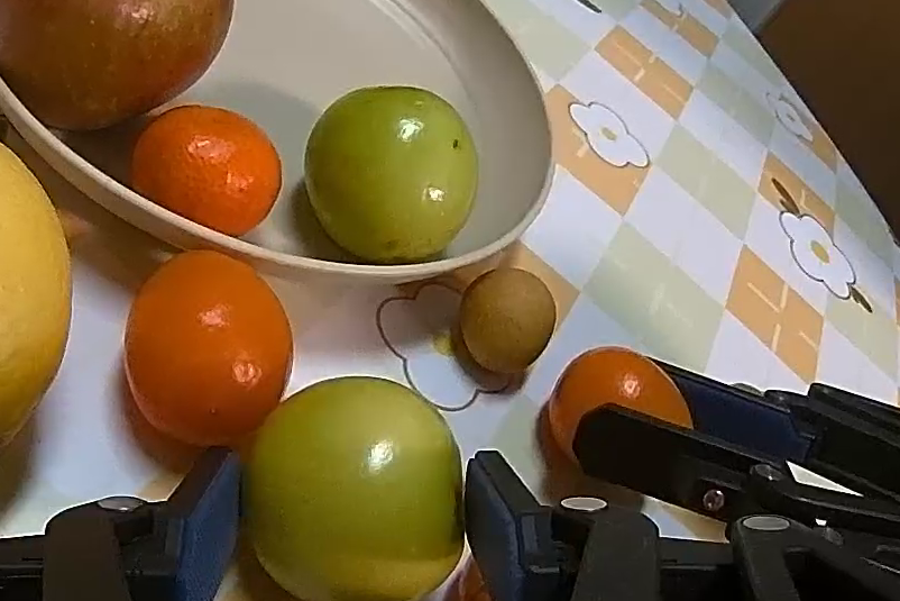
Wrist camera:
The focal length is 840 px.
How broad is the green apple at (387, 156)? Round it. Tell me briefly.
Around 5 centimeters across.
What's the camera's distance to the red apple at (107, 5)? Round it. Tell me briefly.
The depth is 17 centimeters.
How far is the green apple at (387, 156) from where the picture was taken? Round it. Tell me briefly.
I'd estimate 21 centimeters.
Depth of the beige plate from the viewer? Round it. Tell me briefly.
Depth: 30 centimeters.
